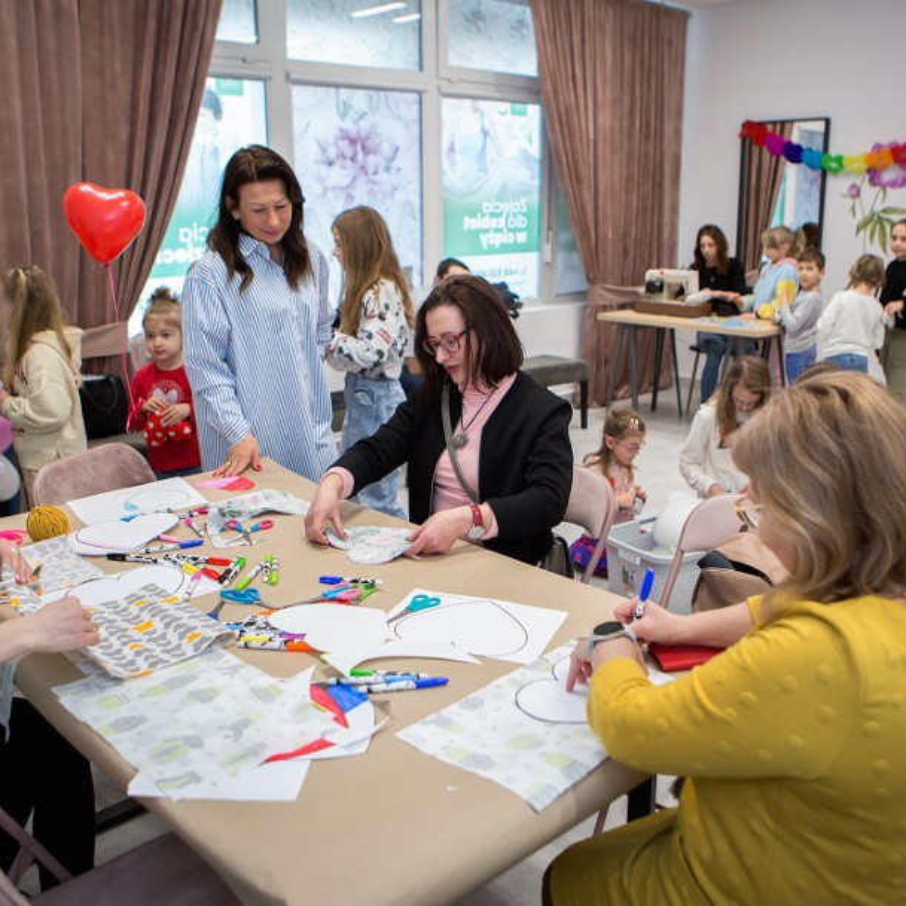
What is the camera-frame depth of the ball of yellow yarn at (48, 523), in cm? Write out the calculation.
Edge pixels: (25, 525), (70, 525)
True size across the view ≈ 9.8 cm
Size in pixels = 70 - 25 = 45 px
Focal length ≈ 960 px
Distance = focal length * true size / size in pixels = 960 * 9.8 / 45 = 209.1 cm
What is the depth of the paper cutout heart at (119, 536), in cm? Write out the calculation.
Edge pixels: (74, 543), (177, 524)
True size across the view ≈ 22.3 cm
Size in pixels = sqrt((177 - 74)^2 + (543 - 524)^2) = 105 px
Distance = focal length * true size / size in pixels = 960 * 22.3 / 105 = 203.9 cm
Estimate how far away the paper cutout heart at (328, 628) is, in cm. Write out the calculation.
Edge pixels: (270, 624), (388, 624)
True size across the view ≈ 19.3 cm
Size in pixels = 388 - 270 = 118 px
Distance = focal length * true size / size in pixels = 960 * 19.3 / 118 = 157.0 cm
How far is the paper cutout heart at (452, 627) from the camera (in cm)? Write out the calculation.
Edge pixels: (398, 617), (526, 642)
True size across the view ≈ 21.1 cm
Size in pixels = sqrt((526 - 398)^2 + (642 - 617)^2) = 130 px
Distance = focal length * true size / size in pixels = 960 * 21.1 / 130 = 155.8 cm
